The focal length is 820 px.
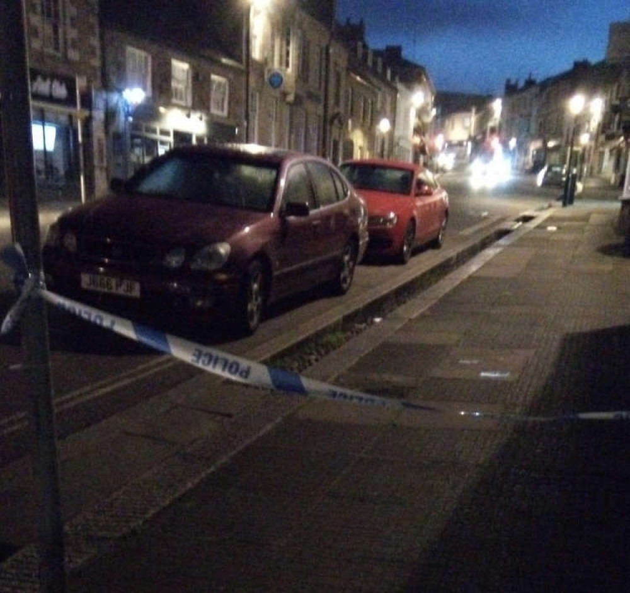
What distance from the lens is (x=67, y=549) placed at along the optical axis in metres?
3.39

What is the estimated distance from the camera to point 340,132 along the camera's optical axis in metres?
47.6

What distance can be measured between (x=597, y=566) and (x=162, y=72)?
2587 centimetres

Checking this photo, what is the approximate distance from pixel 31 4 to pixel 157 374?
18.1 metres

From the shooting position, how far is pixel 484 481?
13.7 ft

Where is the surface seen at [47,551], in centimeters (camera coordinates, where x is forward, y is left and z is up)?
(245, 80, -77)

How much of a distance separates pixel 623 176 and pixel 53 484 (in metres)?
48.7

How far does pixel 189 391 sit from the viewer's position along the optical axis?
5.45 m

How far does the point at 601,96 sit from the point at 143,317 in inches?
2347

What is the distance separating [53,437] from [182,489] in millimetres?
1647

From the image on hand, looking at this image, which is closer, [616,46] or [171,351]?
[171,351]

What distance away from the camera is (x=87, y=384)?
5715 mm

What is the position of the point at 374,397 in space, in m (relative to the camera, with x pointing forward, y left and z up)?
(3.70, -0.27, -0.46)

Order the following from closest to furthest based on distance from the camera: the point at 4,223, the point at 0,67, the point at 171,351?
the point at 0,67
the point at 171,351
the point at 4,223

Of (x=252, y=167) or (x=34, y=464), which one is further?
(x=252, y=167)

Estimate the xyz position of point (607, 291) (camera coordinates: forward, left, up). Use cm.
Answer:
(1005, -359, 6)

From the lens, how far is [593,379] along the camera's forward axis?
6008 mm

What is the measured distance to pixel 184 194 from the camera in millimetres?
7930

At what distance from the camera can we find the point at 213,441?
464 cm

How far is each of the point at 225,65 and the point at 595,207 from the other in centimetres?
1476

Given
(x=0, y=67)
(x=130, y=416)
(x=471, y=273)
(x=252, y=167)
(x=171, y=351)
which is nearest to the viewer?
(x=0, y=67)

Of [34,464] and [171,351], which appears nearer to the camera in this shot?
[34,464]

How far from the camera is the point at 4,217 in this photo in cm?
1686
